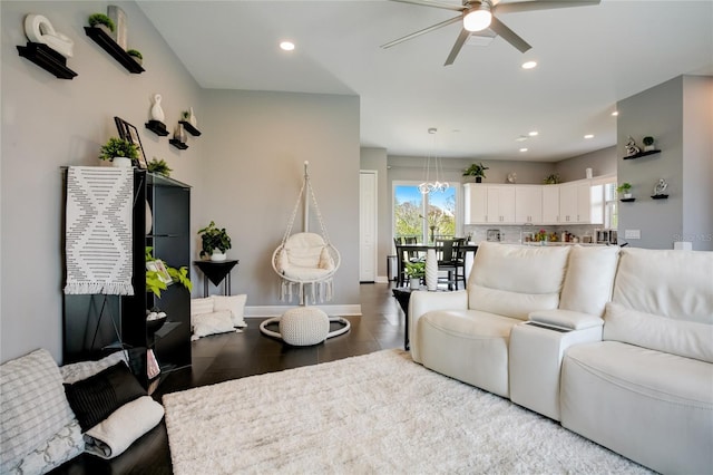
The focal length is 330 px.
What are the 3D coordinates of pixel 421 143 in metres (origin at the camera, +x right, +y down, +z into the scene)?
(1.34, -1.94, 6.85)

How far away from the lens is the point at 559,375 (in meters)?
1.73

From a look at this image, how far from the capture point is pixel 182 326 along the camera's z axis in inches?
110

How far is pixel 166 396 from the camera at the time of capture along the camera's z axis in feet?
6.81

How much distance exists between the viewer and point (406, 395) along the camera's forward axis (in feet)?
6.84

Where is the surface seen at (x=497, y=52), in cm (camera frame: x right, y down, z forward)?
(140, -183, 330)

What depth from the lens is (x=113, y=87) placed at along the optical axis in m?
2.31

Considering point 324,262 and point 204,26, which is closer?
point 204,26

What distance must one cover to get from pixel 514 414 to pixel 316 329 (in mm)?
1748

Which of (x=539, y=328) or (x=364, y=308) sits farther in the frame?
(x=364, y=308)

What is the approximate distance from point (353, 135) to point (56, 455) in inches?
155

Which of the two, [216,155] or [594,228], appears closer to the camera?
[216,155]

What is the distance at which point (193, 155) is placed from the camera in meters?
3.85

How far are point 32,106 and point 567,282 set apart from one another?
320 cm

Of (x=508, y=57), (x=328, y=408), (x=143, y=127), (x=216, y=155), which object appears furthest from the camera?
(x=216, y=155)

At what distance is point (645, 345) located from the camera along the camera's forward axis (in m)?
1.74

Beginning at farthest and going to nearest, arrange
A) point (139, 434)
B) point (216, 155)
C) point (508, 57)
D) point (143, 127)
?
1. point (216, 155)
2. point (508, 57)
3. point (143, 127)
4. point (139, 434)

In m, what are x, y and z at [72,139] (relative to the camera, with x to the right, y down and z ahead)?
(-1.66, -0.57, 1.94)

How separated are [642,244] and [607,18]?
2.99 m

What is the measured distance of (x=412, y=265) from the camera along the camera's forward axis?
3.07m

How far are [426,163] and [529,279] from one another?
6101mm

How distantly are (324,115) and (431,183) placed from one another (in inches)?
155

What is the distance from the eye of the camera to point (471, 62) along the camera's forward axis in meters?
3.51
